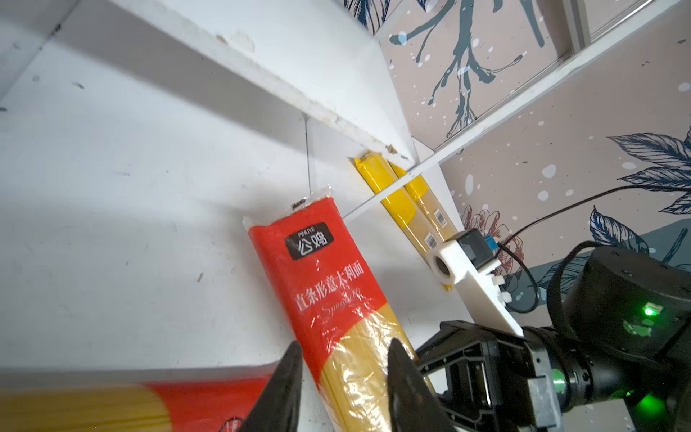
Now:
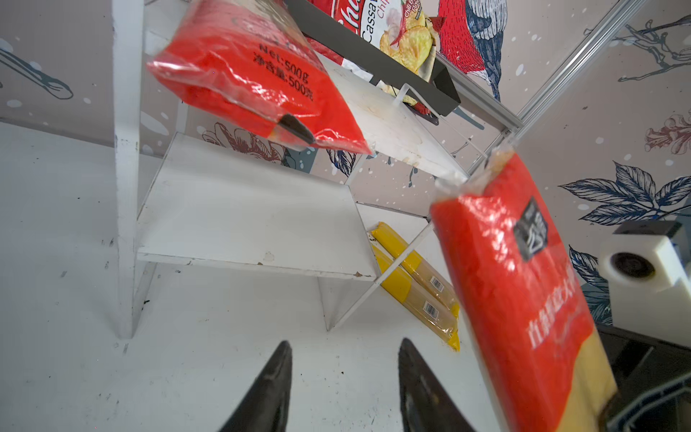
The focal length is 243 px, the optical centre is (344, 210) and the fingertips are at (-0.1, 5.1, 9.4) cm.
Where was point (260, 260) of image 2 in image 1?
[225, 35]
